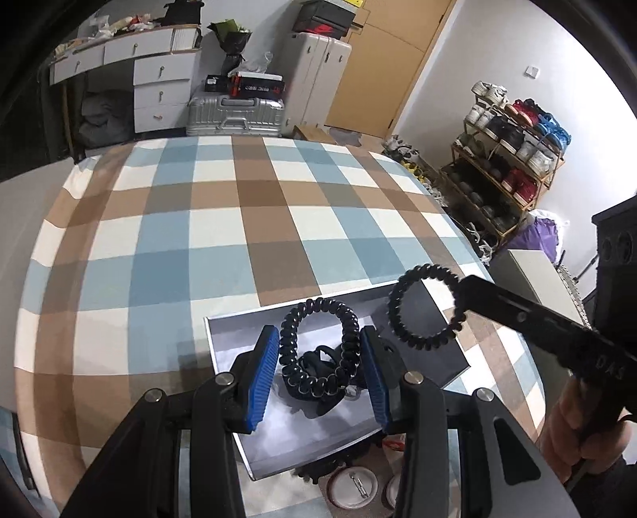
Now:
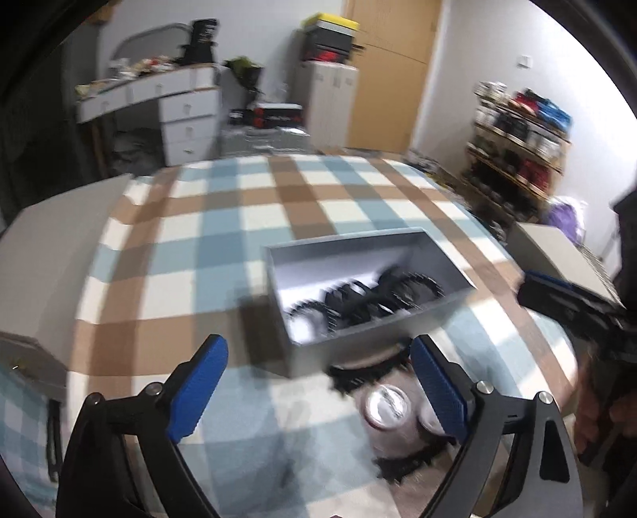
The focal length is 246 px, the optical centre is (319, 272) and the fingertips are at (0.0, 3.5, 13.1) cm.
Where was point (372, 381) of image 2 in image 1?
[338, 463]
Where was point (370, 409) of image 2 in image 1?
[335, 491]
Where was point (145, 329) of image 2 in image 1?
[78, 387]
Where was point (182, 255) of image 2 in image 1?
[115, 282]
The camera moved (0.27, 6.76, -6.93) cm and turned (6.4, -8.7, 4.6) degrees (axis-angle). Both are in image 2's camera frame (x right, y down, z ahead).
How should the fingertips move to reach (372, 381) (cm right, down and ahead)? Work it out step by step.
Match in image 1: (338, 463)
Lens distortion: too large to triangulate
Estimated depth ≈ 19.4 cm
Right of the camera ≈ 4.6 cm
Down from the camera ≈ 9.4 cm
From the fingertips = (right, down, depth) - fingertips = (4.6, 9.4, 19.4) - (0.0, 3.5, 13.1) = (4.6, 5.9, 6.3) cm
Is that point where the fingertips would close? no
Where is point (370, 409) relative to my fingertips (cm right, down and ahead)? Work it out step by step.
Match in image 1: (335, 491)
Lens distortion: too large to triangulate
Estimated depth ≈ 17.7 cm
Right of the camera ≈ 4.2 cm
Down from the camera ≈ 11.3 cm
From the fingertips = (right, down, depth) - fingertips = (4.2, 11.3, 17.7) - (0.0, 3.5, 13.1) = (4.2, 7.8, 4.6) cm
Is that point where the fingertips would close? no
